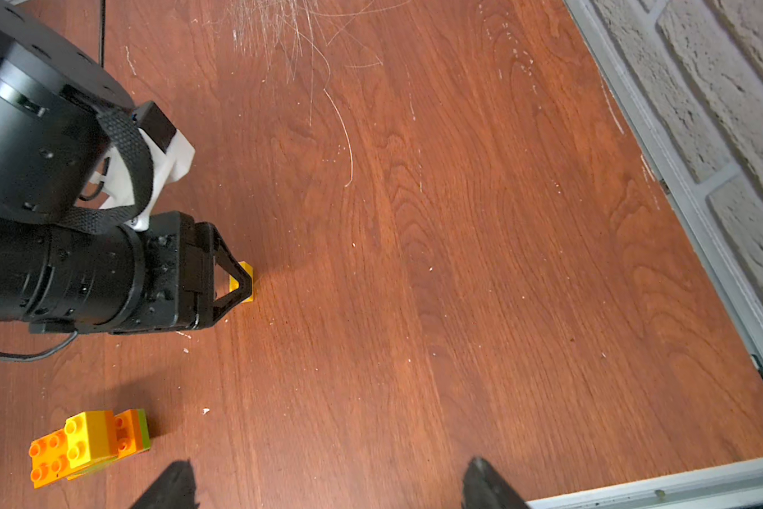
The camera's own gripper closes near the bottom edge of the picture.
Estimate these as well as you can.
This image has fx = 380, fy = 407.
<question>How far should you strafe to line up with the half-built carrot at pixel x=90, y=448? Roughly is fine.</question>
<answer>Estimate: 18 cm to the left.</answer>
<question>camera to the half-built carrot at pixel x=90, y=448 distance pls
Roughly is fine.</question>
<answer>It's roughly 28 cm from the lens.</answer>
